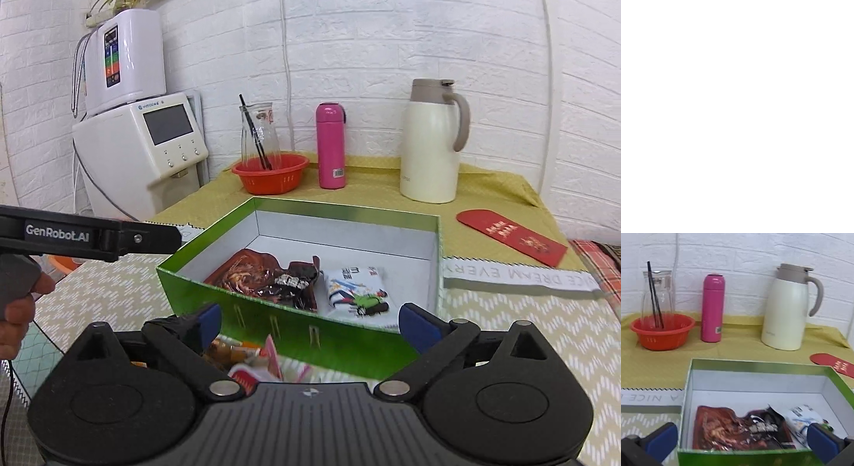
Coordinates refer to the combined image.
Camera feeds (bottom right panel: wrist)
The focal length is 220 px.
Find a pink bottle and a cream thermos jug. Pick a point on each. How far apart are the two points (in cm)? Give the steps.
Pink bottle: at (712, 308), depth ≈ 60.1 cm
Cream thermos jug: at (787, 309), depth ≈ 61.4 cm
Gap in the image plane ≈ 21.4 cm
Depth gap = 61.4 - 60.1 = 1.3 cm
Total distance = sqrt(gap in the image plane^2 + depth gap^2) = sqrt(21.4^2 + 1.3^2) = 21.4 cm
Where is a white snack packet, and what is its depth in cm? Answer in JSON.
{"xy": [801, 416], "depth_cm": 34.8}
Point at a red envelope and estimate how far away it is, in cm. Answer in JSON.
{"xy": [847, 368], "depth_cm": 60.8}
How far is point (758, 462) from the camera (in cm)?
22.9
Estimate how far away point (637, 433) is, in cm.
29.9
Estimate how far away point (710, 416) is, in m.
0.336
